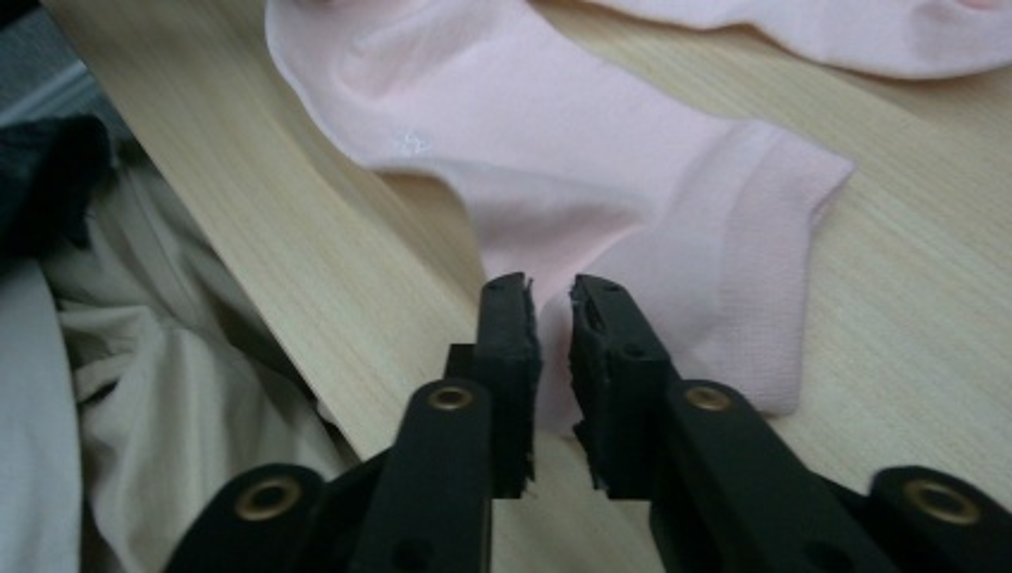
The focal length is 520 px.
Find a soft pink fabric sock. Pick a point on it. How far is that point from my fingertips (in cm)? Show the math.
Where the fingertips would meet: at (546, 316), depth ≈ 11.2 cm
Soft pink fabric sock: at (655, 196), depth ≈ 11.9 cm
Ahead = object depth - fingertip depth = 11.9 - 11.2 = 0.7 cm
Right of the fingertips ≈ 2.6 cm
Down from the fingertips ≈ -2.7 cm
Total distance = √(ahead² + right² + down²) = √(0.7² + 2.6² + (-2.7)²) = 3.8 cm
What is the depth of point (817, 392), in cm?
11.9
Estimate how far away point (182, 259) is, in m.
0.21
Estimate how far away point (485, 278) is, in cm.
13.6
